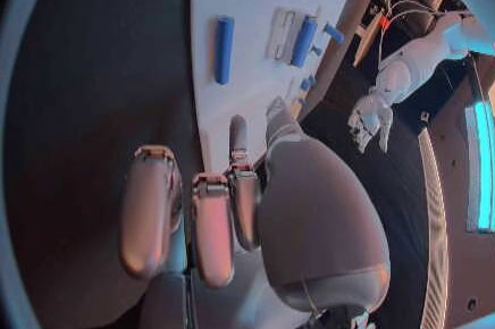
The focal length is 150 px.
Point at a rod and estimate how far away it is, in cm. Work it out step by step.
Position in the image: (224, 50)
Edge pixels: (220, 84), (225, 16)
Size in pixels = √((225 - 220)² + (84 - 16)²) = 68 px
Real size ≈ 5.0 cm
Distance from the camera = focal length × real size / size in pixels = 150 × 5.0 / 68 = 11.0 cm
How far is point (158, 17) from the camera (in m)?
0.068
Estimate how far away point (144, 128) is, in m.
0.106
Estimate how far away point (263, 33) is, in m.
0.158
